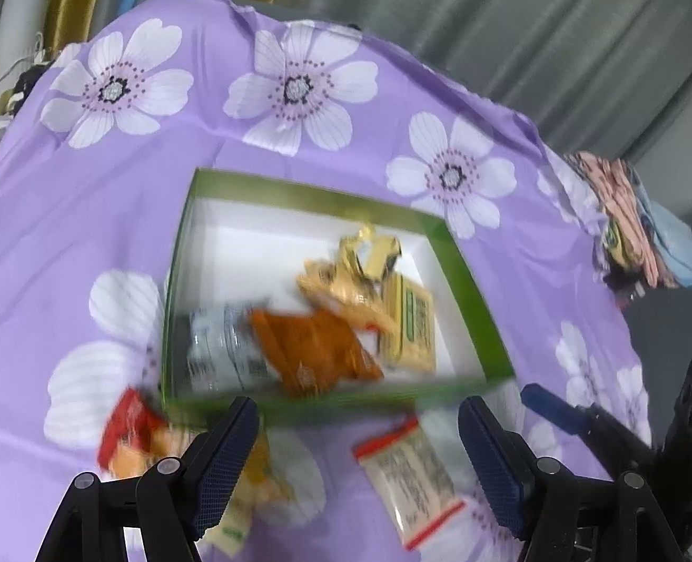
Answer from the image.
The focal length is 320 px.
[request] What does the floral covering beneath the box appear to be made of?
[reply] Woven fabric
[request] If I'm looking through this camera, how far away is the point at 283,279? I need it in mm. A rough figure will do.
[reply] I'd say 298 millimetres.
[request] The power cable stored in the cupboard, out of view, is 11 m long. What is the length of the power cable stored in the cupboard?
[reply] 11 m
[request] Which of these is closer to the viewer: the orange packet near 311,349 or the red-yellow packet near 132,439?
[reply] The nearer one is the red-yellow packet.
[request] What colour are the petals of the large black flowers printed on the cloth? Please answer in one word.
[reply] White
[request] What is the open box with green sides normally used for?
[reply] It is normally used for holding and storing items.
